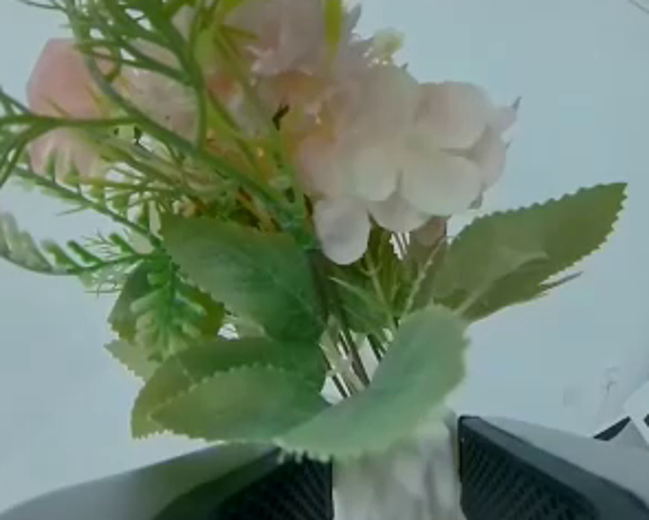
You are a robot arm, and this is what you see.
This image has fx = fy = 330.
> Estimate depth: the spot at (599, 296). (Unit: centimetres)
~79.1 cm
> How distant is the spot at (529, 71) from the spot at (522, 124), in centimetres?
~20.1 cm
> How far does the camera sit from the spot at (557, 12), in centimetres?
~88.0 cm
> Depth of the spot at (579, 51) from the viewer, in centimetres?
~88.4 cm
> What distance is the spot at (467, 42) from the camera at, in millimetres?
~851 mm
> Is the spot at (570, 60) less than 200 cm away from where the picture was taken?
yep
